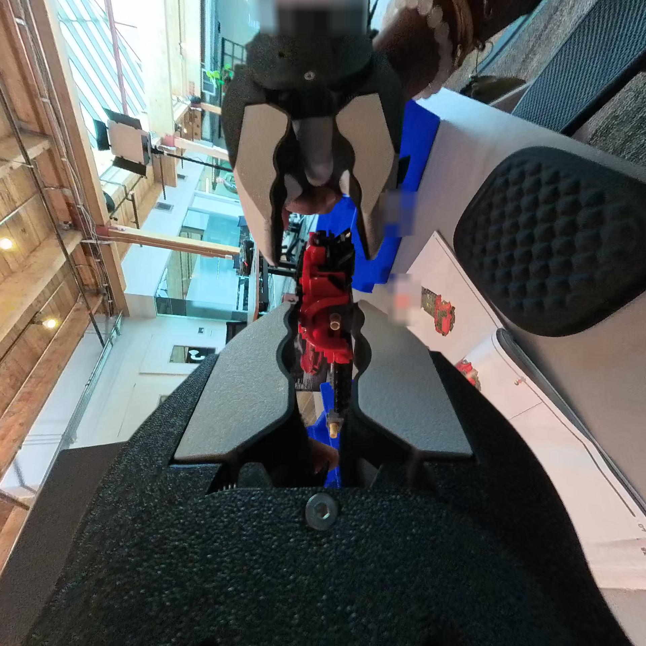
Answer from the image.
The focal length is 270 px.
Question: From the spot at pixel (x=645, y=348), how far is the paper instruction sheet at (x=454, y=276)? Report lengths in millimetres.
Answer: Around 188 millimetres.

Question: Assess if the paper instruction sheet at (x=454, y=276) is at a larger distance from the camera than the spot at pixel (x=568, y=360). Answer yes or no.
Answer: Yes.

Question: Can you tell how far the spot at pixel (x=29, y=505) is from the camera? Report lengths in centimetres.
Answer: Around 351.9 centimetres.

